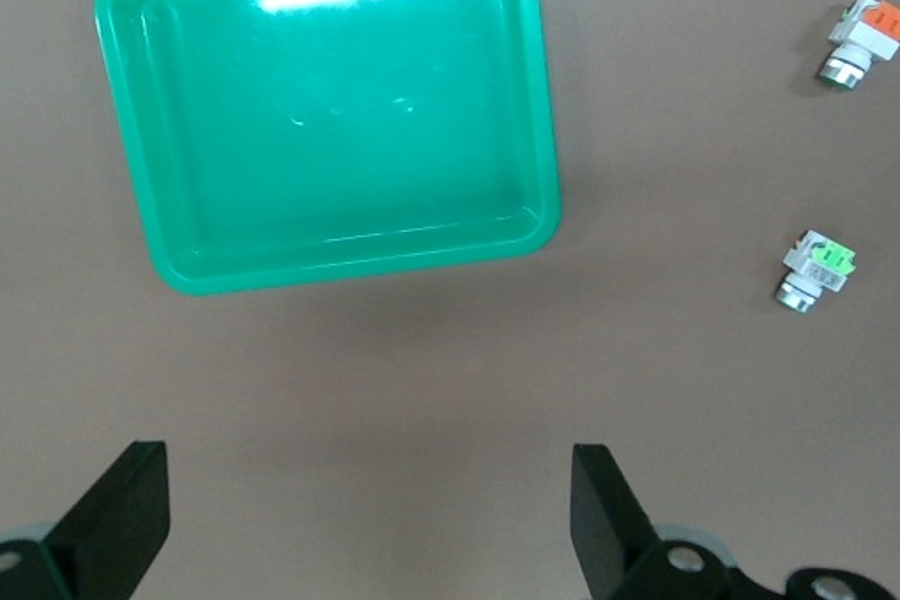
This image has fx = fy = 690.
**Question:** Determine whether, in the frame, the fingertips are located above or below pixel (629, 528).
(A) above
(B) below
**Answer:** A

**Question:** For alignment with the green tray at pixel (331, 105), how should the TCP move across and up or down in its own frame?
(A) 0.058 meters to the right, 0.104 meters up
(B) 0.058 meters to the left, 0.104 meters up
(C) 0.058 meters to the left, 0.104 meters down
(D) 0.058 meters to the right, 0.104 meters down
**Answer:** B

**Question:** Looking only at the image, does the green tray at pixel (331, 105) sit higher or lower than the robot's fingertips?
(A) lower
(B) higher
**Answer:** B

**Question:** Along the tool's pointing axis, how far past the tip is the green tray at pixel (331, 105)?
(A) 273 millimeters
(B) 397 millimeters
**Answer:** B

